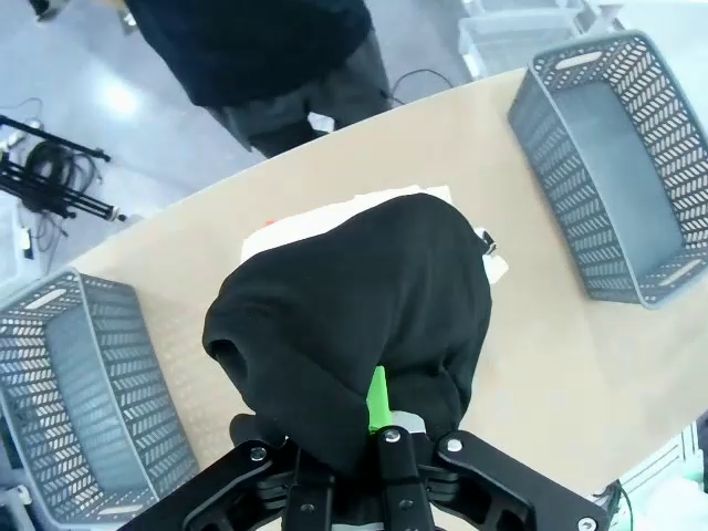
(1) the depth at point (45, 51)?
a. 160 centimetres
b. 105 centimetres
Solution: a
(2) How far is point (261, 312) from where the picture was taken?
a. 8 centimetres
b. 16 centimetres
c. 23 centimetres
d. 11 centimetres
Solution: d
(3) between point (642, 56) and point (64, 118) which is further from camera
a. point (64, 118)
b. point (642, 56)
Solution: a
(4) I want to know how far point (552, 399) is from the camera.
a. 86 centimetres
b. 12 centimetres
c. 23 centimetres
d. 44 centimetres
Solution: d
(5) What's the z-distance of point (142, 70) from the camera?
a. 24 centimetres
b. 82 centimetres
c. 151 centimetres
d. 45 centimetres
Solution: c
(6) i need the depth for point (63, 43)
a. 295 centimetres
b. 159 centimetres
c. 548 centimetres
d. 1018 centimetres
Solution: b
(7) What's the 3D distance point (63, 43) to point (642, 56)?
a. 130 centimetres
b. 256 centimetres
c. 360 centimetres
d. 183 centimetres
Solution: b
